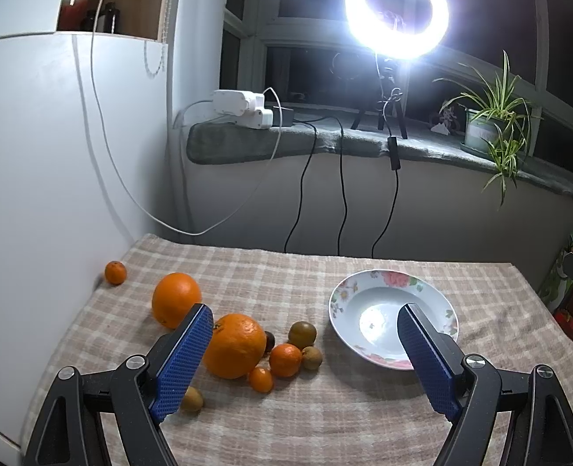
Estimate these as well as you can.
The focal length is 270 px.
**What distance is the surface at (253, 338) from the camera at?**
About 25.5 centimetres.

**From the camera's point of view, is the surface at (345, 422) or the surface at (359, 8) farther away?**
The surface at (359, 8).

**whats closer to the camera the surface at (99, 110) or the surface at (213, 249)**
The surface at (99, 110).

